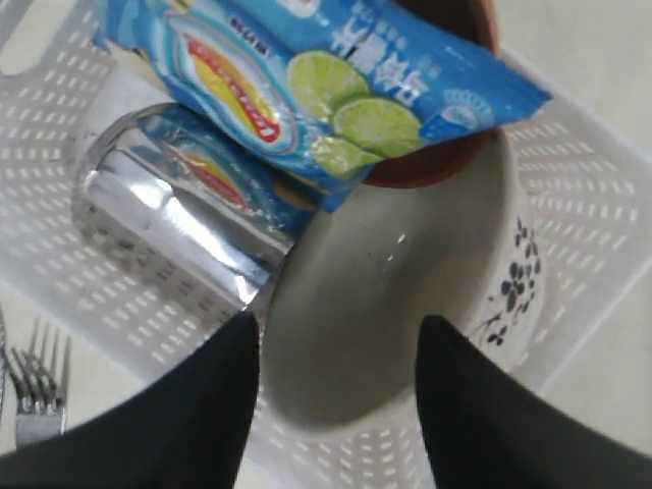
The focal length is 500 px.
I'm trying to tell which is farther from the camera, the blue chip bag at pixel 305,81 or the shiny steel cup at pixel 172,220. the shiny steel cup
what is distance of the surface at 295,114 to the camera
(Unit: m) 0.148 m
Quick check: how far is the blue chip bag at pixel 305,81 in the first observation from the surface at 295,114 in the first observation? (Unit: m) 0.013 m
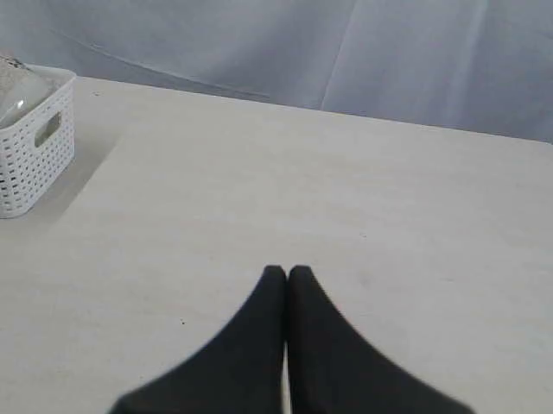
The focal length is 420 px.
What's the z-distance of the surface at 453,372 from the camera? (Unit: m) 0.311 m
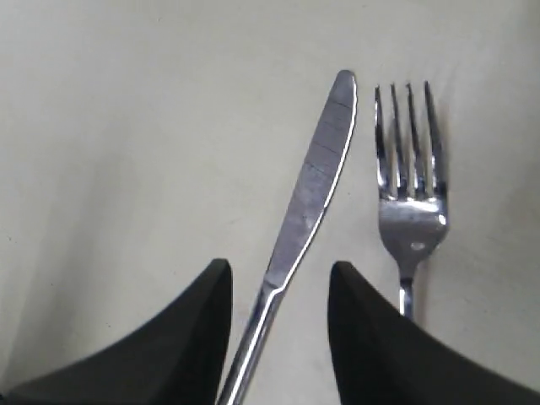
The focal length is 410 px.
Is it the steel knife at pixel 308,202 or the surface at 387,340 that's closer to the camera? the surface at 387,340
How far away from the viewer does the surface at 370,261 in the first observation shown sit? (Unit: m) 0.235 m
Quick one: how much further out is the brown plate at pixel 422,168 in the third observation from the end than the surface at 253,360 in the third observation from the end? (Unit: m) 0.072 m
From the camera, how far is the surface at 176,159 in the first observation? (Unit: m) 0.183 m
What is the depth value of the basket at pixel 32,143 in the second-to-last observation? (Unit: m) 0.376 m
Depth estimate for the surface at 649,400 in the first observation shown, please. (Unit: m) 0.247 m
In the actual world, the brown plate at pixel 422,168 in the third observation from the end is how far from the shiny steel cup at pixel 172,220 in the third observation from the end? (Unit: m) 0.094 m
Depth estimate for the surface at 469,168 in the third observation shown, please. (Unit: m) 0.150 m
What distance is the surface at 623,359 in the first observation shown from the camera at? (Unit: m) 0.245 m
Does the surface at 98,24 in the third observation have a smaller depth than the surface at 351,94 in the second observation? yes
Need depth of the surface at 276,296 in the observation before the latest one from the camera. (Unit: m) 0.096 m
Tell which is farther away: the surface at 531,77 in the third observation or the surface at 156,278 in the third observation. the surface at 156,278 in the third observation
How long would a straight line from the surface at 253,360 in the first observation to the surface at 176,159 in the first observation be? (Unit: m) 0.098 m
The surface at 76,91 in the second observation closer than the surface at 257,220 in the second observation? no
